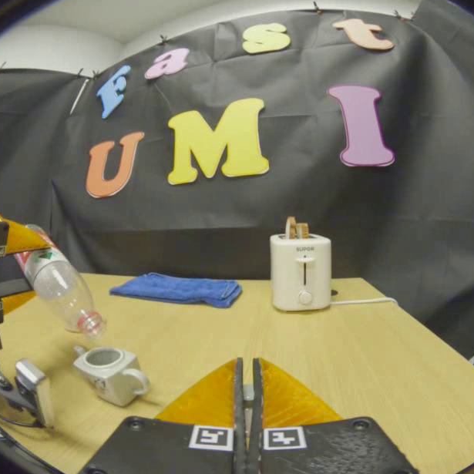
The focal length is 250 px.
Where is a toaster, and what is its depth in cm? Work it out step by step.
Location: (300, 270)
Opposite edges: (270, 264), (331, 264)
Apparent size = 331 - 270 = 61 px
Actual size ≈ 12.6 cm
Depth = focal length × actual size / apparent size = 250 × 12.6 / 61 = 51.6 cm
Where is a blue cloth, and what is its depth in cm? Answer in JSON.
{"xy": [177, 288], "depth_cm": 62.6}
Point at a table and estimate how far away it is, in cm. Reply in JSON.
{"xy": [373, 354], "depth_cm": 29.4}
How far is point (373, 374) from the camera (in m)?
0.25
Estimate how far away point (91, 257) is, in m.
0.91
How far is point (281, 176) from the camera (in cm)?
67.7
